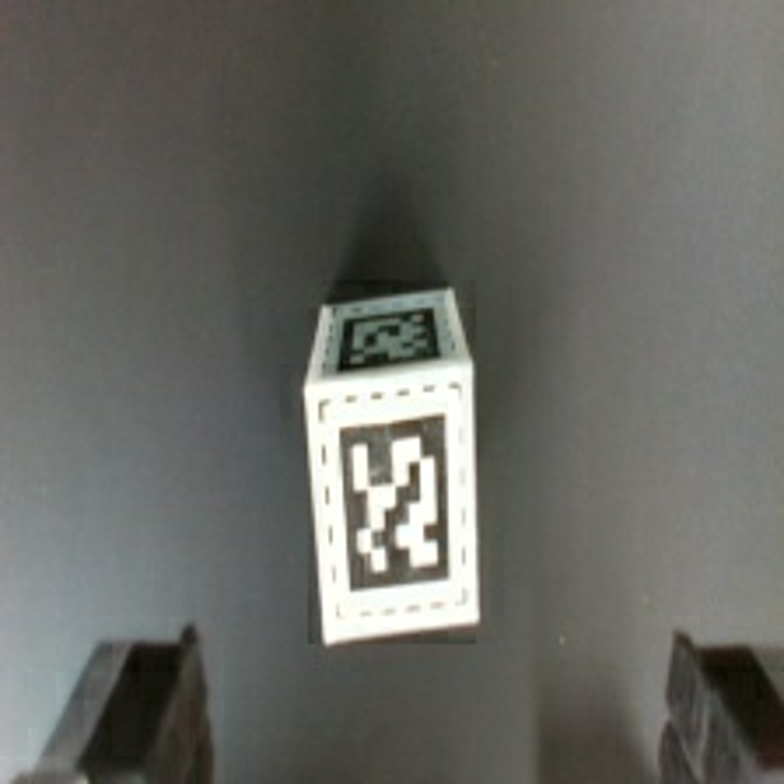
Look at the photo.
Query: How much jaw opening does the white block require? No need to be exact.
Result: Somewhere near 3 centimetres.
